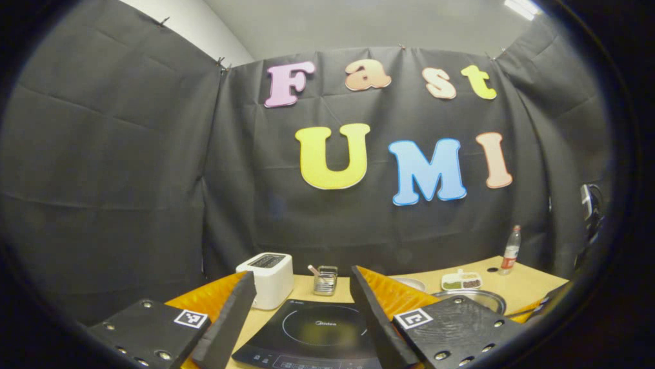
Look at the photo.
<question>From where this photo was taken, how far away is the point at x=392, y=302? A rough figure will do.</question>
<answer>About 98 mm.</answer>
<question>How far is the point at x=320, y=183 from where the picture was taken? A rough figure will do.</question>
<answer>About 937 mm.</answer>
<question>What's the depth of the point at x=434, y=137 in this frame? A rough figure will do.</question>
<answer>About 908 mm.</answer>
